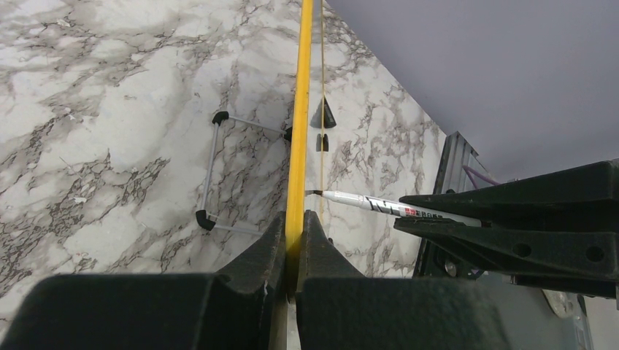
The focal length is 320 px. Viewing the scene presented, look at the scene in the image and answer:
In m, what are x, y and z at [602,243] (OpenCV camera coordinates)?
(0.141, 0.032, 0.152)

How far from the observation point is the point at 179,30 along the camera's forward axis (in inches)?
16.79

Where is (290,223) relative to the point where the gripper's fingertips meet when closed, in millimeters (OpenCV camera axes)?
(-1, -2, -31)

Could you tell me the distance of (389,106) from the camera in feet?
2.232

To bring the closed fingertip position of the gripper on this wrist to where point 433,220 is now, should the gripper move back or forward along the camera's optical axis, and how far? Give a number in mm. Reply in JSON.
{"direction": "forward", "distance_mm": 66}

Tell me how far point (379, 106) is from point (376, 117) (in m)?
0.037

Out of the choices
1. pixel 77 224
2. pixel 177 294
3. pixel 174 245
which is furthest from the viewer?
pixel 174 245

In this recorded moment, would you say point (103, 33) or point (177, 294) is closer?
point (177, 294)

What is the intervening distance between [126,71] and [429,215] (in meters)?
0.358

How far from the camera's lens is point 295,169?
125mm

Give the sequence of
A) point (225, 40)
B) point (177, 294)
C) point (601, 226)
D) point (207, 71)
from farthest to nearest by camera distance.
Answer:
point (225, 40), point (207, 71), point (601, 226), point (177, 294)

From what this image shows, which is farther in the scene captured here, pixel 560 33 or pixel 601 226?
pixel 560 33

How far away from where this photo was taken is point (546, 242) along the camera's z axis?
172mm

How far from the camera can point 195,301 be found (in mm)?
32

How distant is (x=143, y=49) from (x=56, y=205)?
0.213 meters

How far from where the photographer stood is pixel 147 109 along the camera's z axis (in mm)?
354

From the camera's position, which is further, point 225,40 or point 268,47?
point 268,47

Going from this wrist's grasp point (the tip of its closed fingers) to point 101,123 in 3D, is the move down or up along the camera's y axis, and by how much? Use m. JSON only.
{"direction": "up", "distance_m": 0.075}

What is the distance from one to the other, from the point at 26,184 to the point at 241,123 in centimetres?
23.2

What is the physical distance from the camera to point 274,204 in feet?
1.331

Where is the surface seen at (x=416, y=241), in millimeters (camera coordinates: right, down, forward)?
(179, 109, 545)

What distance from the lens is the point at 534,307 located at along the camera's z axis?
685mm

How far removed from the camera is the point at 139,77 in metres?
0.365

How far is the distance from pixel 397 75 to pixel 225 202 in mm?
593

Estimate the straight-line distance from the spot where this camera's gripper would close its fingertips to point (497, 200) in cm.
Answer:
13.3

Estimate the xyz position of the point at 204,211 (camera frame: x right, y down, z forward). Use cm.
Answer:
(-11.8, 3.6, 34.5)

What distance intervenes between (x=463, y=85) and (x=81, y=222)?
763 millimetres
